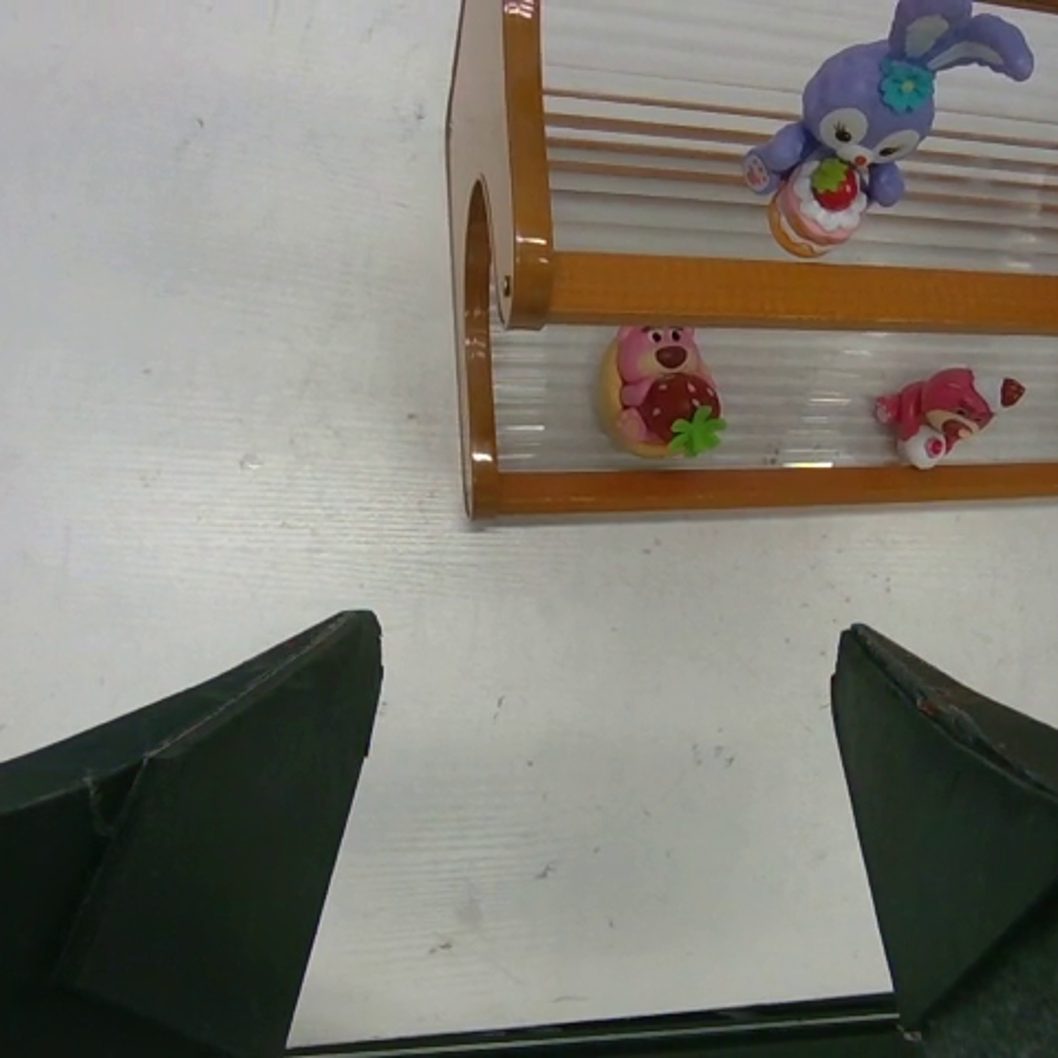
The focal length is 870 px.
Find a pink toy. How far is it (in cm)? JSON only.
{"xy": [942, 408], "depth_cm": 41.0}
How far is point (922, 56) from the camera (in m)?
0.216
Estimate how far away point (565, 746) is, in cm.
39.3
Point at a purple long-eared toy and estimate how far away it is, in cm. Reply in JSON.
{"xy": [869, 100], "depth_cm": 22.9}
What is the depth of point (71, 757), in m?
0.084
